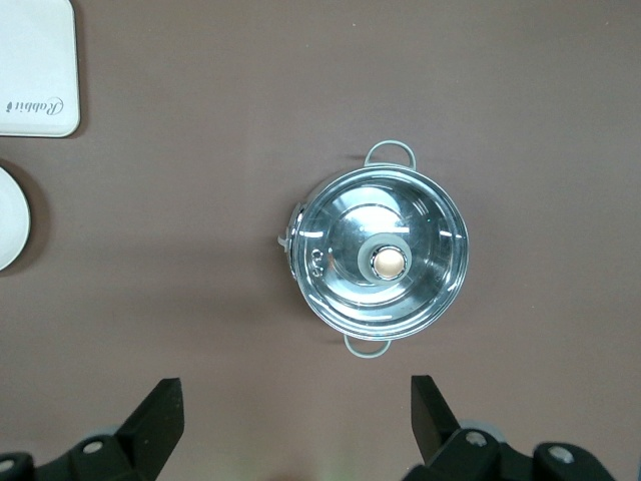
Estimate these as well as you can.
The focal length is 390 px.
* **the point at (412, 331) camera distance:** 55 cm
* **the point at (228, 89) camera distance:** 62 cm
* **the point at (294, 275) camera distance:** 55 cm
* **the point at (432, 22) camera distance:** 62 cm
* **the point at (531, 322) camera distance:** 69 cm
